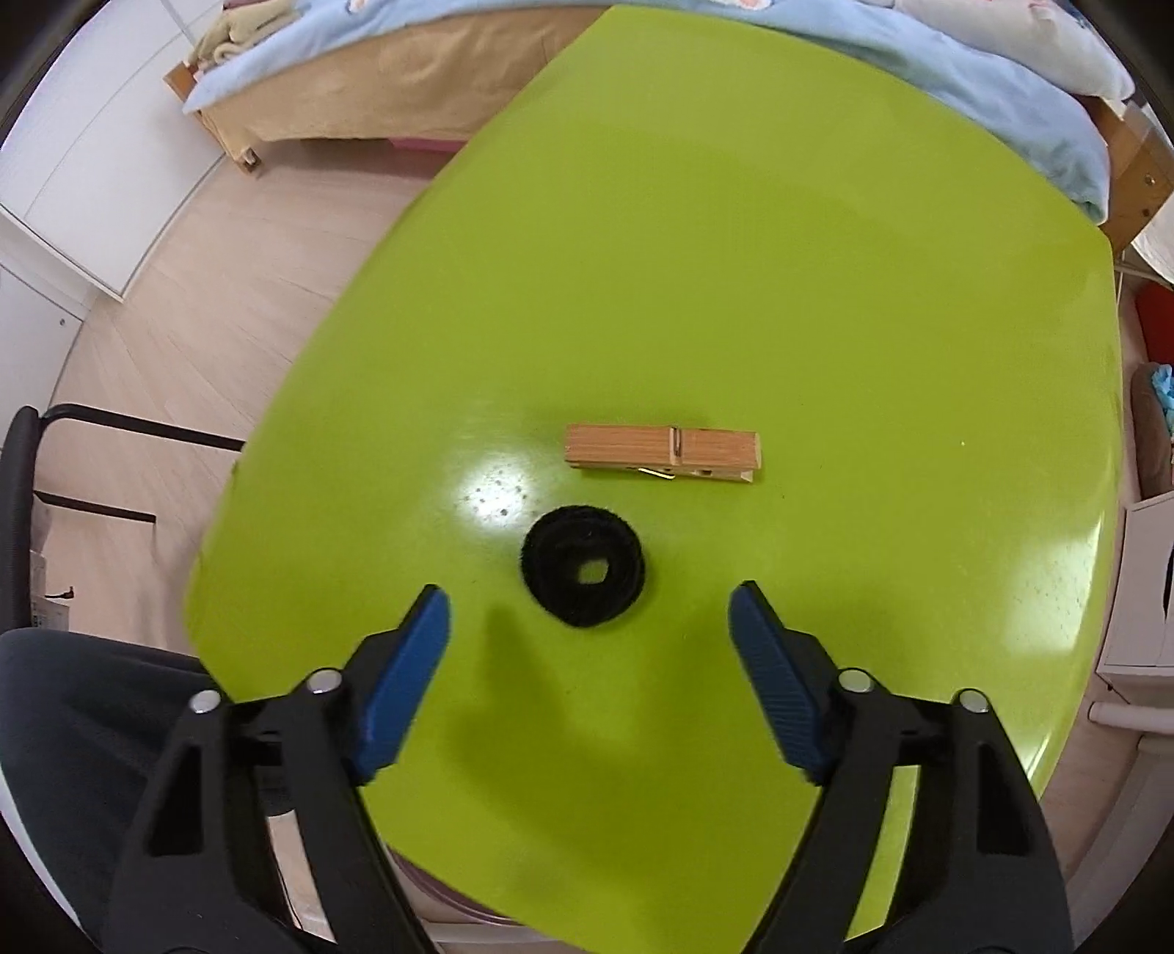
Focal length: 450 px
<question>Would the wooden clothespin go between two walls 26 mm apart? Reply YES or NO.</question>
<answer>YES.</answer>
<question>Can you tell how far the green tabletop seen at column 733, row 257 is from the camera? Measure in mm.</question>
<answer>162 mm.</answer>
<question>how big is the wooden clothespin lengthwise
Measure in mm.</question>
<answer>60 mm.</answer>
